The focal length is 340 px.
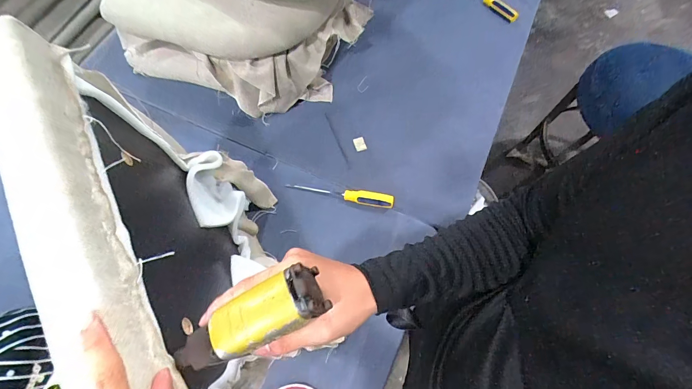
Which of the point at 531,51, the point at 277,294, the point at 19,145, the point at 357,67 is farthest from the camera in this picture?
the point at 531,51

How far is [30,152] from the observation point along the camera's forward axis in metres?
0.290

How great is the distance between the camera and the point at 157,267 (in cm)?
52.2

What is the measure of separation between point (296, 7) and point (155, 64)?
42.0 cm

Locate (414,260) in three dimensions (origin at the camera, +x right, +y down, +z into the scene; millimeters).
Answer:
(75, 71, 366)

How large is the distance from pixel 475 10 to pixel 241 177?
0.772 meters

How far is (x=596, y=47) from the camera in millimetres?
1732

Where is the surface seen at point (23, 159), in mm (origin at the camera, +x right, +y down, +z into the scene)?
(-279, -30, 290)

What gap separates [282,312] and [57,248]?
192 millimetres

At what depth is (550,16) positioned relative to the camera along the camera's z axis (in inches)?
65.45

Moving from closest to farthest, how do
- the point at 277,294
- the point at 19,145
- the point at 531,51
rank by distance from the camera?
1. the point at 277,294
2. the point at 19,145
3. the point at 531,51

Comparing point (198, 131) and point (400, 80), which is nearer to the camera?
point (198, 131)

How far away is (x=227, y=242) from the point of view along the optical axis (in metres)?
0.626

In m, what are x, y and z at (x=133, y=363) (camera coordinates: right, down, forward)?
(-0.168, 0.133, 0.265)

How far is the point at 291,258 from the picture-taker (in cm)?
31.7

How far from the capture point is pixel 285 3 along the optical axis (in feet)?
2.269

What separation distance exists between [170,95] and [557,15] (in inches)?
71.84

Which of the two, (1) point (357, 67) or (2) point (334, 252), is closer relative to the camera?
(2) point (334, 252)

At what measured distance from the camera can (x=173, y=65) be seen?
83.4 cm

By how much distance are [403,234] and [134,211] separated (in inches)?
19.87

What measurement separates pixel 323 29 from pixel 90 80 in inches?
20.42

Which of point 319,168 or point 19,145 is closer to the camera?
point 19,145

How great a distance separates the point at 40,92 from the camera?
31.0 cm
